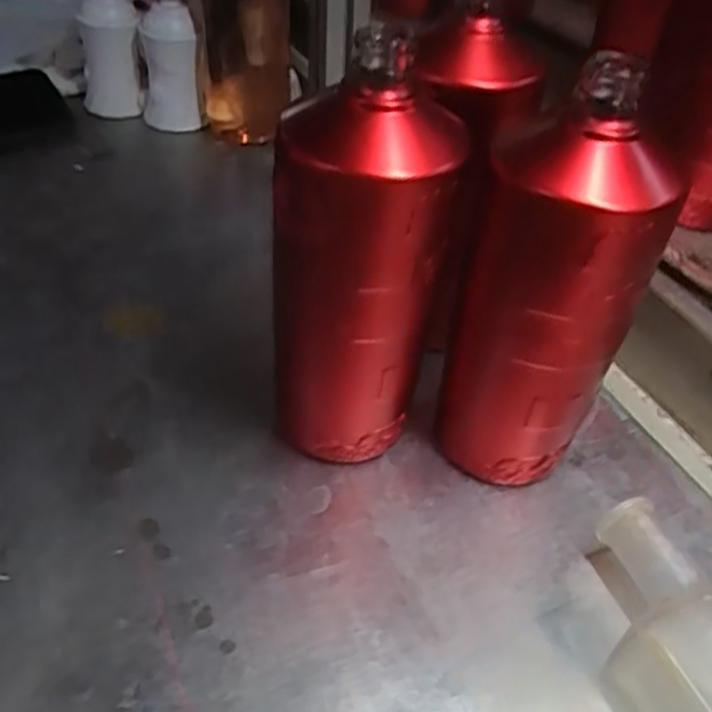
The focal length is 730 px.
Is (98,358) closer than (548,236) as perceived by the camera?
No

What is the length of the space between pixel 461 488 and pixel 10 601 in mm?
229

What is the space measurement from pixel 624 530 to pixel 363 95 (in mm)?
235

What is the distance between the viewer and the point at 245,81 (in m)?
0.757

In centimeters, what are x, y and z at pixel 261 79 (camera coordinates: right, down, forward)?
(-9.9, -28.8, 76.3)

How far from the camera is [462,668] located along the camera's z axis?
32.4 centimetres

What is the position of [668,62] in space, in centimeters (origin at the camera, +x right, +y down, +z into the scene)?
(26.1, -24.6, 61.2)

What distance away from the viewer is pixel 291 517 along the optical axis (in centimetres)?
37.6

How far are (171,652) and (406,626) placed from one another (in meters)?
0.105

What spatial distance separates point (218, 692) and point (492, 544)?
0.499ft

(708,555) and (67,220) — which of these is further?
(67,220)

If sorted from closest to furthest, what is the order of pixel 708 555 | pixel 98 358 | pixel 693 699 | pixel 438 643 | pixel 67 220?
pixel 693 699, pixel 438 643, pixel 708 555, pixel 98 358, pixel 67 220

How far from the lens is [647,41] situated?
61.7 centimetres

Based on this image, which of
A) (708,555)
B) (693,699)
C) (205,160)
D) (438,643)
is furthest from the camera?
(205,160)

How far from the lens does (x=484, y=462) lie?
1.305ft

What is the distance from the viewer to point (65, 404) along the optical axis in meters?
0.416

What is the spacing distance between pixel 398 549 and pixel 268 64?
556mm

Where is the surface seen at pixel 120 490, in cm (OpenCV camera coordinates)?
(-12.3, 7.0, 38.1)

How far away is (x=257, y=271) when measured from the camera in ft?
1.697

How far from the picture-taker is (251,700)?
0.306 metres

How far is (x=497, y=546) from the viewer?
375mm

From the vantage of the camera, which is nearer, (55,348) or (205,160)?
(55,348)

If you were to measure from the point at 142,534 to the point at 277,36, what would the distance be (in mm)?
524
